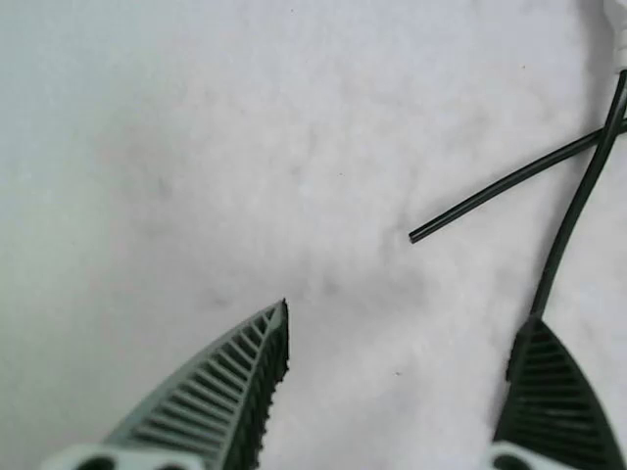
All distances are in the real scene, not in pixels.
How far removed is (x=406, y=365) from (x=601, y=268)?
0.07m

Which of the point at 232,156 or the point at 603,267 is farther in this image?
the point at 232,156

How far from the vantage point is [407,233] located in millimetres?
144

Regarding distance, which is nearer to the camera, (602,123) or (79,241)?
(602,123)

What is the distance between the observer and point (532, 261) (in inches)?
5.39

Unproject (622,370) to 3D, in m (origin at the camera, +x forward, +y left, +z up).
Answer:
(0.130, -0.094, -0.041)

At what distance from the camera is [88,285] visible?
16.2 cm

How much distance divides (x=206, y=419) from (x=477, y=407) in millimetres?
91

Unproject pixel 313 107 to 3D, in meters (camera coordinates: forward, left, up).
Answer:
(0.154, -0.004, 0.042)

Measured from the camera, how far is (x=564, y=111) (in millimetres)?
139

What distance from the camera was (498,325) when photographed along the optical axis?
13.7 cm

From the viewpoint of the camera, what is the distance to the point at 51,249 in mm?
166

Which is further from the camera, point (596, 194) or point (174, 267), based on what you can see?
point (174, 267)

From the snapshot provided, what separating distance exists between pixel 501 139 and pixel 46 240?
0.16 m

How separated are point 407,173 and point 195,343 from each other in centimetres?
9.1

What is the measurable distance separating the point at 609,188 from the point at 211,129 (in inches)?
5.12

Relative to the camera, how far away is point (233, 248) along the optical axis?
154 millimetres

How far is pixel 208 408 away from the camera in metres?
0.08

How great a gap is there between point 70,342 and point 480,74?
169 millimetres

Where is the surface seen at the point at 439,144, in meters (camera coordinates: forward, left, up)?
(0.145, -0.044, 0.028)

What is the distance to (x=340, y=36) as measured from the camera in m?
0.15
